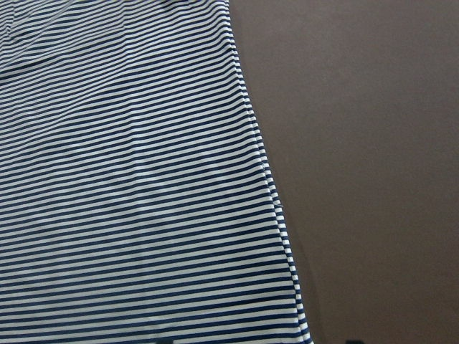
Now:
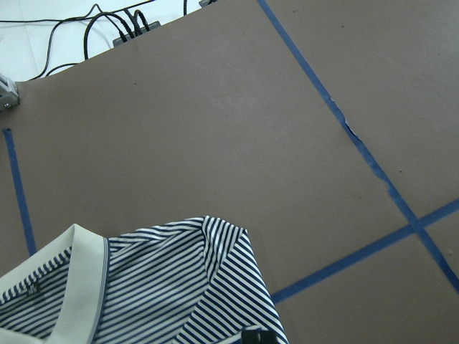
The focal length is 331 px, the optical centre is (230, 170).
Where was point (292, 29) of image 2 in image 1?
out of view
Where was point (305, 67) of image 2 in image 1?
out of view
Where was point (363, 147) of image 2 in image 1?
out of view
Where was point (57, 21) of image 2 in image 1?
out of view
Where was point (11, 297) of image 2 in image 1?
out of view
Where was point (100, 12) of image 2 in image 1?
out of view
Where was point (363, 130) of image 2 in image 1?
out of view
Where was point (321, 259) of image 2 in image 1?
out of view
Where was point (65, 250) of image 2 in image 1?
out of view
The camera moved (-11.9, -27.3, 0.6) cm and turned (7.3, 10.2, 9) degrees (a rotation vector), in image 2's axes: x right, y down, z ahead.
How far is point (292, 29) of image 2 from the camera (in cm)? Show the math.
Match in image 1: out of view, so can't triangulate
Estimated depth: about 46.0 cm
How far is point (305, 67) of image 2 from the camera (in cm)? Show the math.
Match in image 1: out of view, so can't triangulate
Estimated depth: about 43.5 cm
